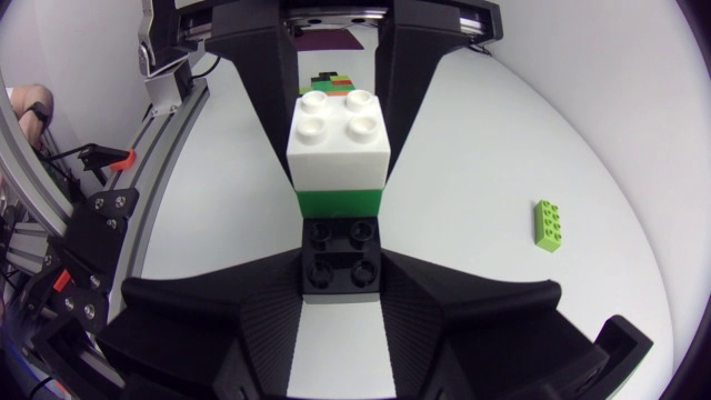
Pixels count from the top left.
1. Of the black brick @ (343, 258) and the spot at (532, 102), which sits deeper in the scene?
the spot at (532, 102)
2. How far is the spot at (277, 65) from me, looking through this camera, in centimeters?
8.3 cm
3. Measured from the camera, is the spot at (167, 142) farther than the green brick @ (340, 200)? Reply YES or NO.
YES
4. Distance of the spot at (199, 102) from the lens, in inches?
14.4 in
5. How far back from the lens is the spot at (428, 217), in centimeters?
25.5 cm
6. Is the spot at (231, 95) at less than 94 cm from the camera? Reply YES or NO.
YES
